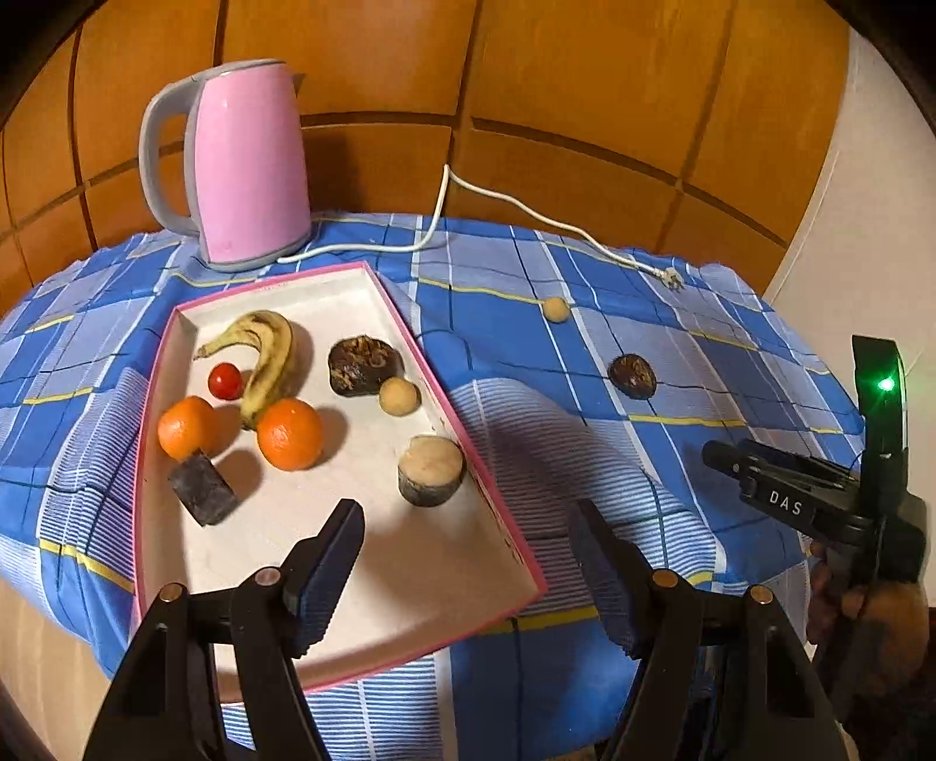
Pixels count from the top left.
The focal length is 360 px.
[request] Which of the pink electric kettle or the banana has the larger y coordinate if y increases upward in the image?
A: the banana B: the pink electric kettle
[reply] B
[request] Reading the picture as a north-up map, is the dark wrinkled fruit located at [362, 363] further south than the pink electric kettle?
A: no B: yes
[reply] B
[request] To slip past the banana without contact, should the gripper travel along the left or right part of the frame?
A: left B: right
[reply] B
[request] Within the frame, could more equal-width items be lined up side by side to the right of the pink electric kettle than to its left?
A: no B: yes
[reply] B
